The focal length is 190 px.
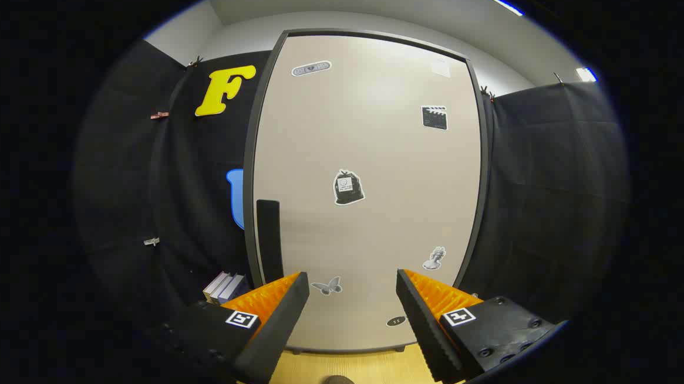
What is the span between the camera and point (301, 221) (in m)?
0.260

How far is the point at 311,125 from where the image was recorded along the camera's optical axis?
0.244 m

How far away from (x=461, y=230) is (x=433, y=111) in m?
0.229

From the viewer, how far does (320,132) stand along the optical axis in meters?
0.246

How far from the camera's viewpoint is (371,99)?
0.792 ft

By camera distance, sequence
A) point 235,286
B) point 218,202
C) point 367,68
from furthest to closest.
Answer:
point 218,202
point 235,286
point 367,68

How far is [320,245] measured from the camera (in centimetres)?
26.6

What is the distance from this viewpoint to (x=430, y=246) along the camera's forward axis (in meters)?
0.276

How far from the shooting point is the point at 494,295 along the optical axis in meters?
0.625

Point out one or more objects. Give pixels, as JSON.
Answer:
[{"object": "black vertical handle", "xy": [269, 240]}]

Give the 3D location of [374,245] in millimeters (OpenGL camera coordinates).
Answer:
(47, -92, -271)

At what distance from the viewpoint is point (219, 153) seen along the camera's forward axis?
0.671 m

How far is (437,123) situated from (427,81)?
87 millimetres

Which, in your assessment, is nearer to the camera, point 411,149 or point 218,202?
point 411,149

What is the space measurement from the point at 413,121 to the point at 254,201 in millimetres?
262

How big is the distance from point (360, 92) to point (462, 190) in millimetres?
233

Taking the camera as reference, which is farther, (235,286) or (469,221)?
(235,286)

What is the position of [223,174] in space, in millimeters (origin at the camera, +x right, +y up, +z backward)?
(-487, 83, -684)
